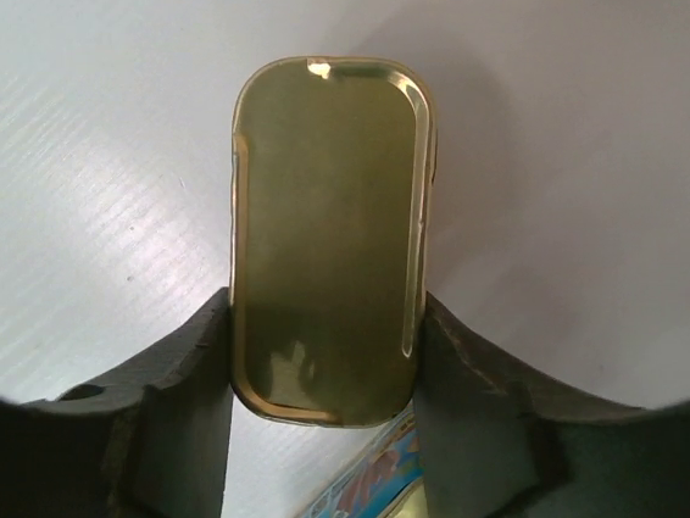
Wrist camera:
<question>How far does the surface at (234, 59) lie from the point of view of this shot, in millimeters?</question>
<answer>164</answer>
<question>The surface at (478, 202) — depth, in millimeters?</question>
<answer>167</answer>
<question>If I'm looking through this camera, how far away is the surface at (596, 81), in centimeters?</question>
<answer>15.8</answer>
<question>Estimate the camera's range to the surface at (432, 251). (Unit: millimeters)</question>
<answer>170</answer>
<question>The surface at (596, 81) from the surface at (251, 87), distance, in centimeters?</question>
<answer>11.7</answer>
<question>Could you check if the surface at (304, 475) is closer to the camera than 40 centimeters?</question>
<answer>Yep</answer>
